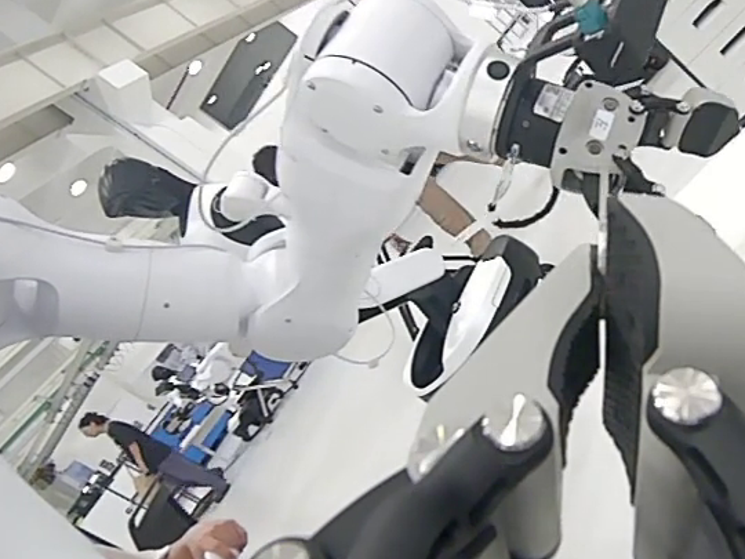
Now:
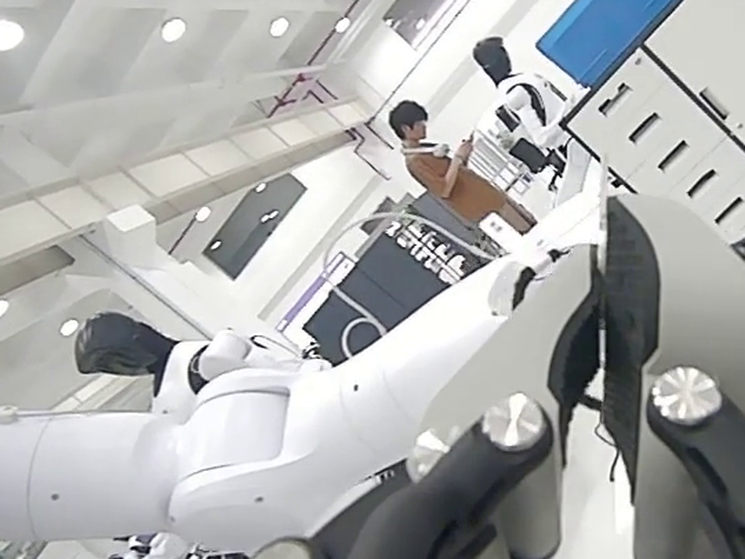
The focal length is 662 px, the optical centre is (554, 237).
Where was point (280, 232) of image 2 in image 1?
[276, 83]
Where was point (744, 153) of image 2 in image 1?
out of view
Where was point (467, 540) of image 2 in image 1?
on the gripper
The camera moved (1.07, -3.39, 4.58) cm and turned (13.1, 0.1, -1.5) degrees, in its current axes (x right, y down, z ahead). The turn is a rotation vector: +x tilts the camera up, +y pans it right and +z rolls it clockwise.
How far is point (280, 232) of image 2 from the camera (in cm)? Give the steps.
Match in image 1: (276, 83)
Lens distortion: small
Corrected for the turn = (276, 83) rotated by (-13.1, -0.1, 1.5) degrees = (284, 230)
Shift in x = 284 - 280 = 4 px, too small to triangulate
Depth by eye ≈ 708.2 cm
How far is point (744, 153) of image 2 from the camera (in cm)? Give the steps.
Match in image 1: out of view, so can't triangulate
Depth by eye ≈ 222.5 cm
